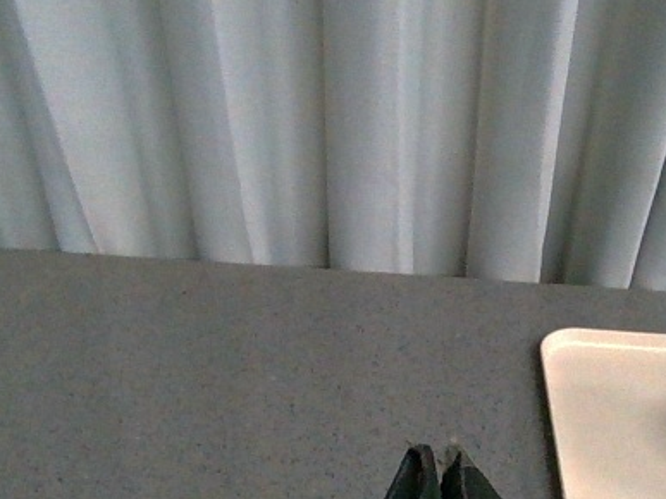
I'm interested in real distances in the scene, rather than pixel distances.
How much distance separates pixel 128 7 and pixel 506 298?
1.347 feet

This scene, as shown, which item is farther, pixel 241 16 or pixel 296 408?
pixel 241 16

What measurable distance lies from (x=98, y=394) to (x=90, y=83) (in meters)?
0.275

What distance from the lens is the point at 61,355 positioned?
1.796 feet

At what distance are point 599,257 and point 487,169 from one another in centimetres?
13.6

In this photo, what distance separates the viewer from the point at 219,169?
0.628m

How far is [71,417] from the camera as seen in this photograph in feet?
1.560

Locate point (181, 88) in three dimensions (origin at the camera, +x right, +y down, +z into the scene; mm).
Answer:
(-126, -133, 600)

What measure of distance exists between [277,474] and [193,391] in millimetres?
111

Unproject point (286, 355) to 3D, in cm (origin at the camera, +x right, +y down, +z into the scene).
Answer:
(-3.7, 8.4, 54.3)

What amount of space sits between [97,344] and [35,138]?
0.659 ft

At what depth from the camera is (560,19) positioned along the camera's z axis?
1.694ft

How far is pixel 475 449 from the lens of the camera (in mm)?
437

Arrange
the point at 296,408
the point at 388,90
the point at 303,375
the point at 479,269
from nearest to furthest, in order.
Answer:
the point at 296,408 < the point at 303,375 < the point at 388,90 < the point at 479,269

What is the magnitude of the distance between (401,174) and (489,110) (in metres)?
0.091

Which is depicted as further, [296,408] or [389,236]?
[389,236]

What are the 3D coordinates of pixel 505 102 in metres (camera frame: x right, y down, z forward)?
(0.141, -0.119, 0.568)

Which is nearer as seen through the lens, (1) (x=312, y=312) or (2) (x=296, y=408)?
(2) (x=296, y=408)

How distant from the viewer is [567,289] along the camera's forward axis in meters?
0.640

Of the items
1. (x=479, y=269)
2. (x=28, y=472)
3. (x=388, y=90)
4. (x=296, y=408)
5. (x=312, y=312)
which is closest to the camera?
(x=28, y=472)

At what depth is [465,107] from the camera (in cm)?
60.7

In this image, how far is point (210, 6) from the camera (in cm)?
55.1

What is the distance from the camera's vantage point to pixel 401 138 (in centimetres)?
59.4
